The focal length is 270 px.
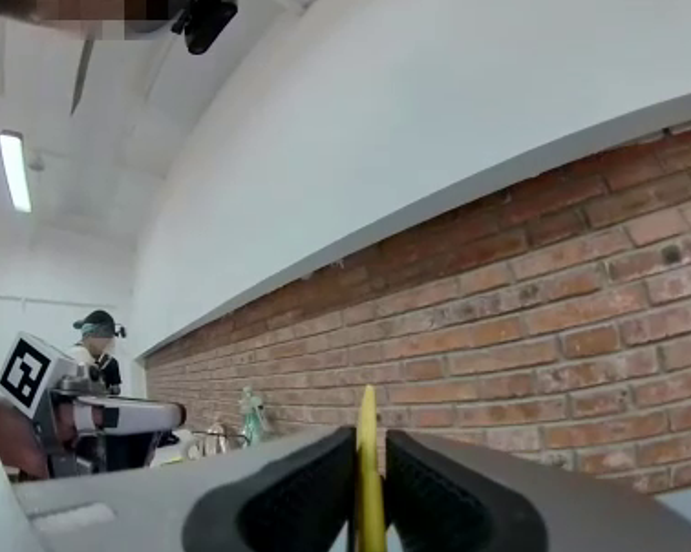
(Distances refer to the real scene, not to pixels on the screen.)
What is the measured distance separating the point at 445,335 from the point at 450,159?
0.369 m

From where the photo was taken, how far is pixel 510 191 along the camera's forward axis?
20.62 inches

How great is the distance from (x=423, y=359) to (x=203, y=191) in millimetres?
1472

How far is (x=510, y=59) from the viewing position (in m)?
0.416

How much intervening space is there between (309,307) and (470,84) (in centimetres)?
75.5

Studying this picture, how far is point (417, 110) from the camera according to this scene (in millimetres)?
554

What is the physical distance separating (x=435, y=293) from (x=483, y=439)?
340 mm

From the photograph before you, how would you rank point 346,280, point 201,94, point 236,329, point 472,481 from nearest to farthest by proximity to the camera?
point 472,481 → point 346,280 → point 236,329 → point 201,94

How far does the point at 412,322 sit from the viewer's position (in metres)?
0.646

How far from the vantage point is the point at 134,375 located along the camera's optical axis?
283.2 centimetres

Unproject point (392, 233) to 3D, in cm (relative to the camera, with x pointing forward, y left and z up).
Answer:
(65.5, -11.1, 10.4)

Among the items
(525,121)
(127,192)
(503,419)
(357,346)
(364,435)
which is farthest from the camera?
(127,192)

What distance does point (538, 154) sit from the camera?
1.299 feet

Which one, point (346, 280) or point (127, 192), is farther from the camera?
point (127, 192)

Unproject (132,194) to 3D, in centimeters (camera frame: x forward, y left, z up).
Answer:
(260.6, 230.9, 90.5)

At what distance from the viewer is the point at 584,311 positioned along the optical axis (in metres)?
0.400

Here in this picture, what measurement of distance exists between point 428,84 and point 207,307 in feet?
3.908

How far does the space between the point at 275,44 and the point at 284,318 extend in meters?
1.381

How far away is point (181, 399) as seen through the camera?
5.954ft

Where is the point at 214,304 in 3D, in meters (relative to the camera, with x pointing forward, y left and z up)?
(1.145, 0.566, -0.116)

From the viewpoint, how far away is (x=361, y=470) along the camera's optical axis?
0.317 feet

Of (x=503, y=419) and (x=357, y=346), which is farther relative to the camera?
(x=357, y=346)

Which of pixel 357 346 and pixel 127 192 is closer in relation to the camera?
pixel 357 346
